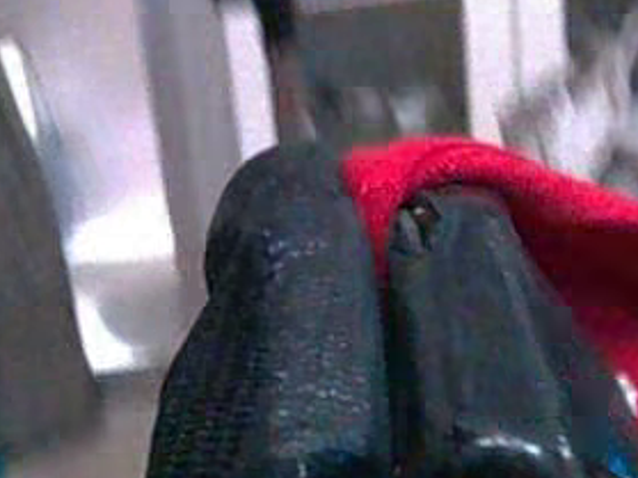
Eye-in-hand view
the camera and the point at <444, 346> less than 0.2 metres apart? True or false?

true

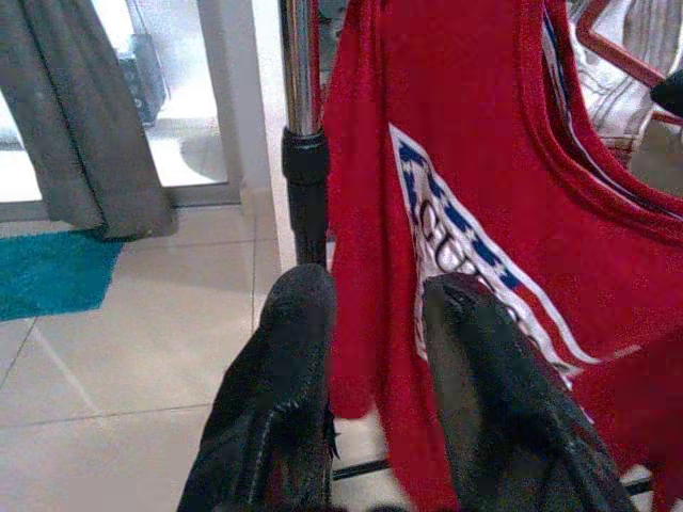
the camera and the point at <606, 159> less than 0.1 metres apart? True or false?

false

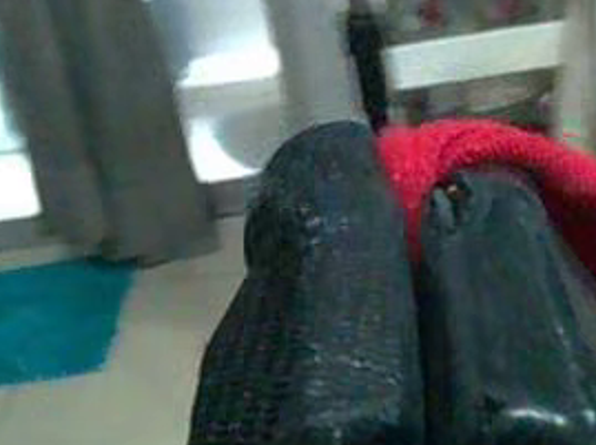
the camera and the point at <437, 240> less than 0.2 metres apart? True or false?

true

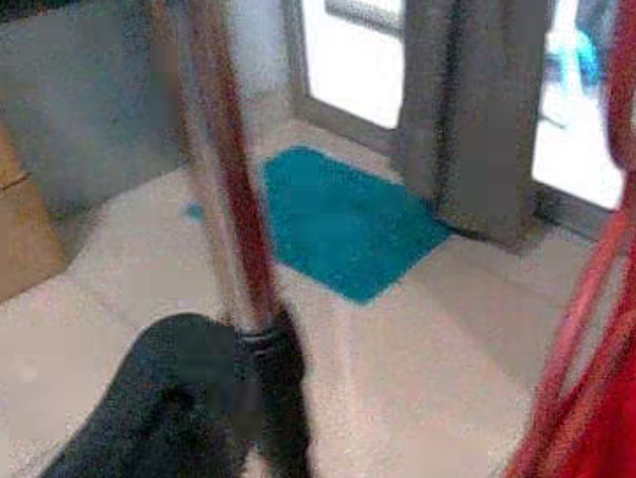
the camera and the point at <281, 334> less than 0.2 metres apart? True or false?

false

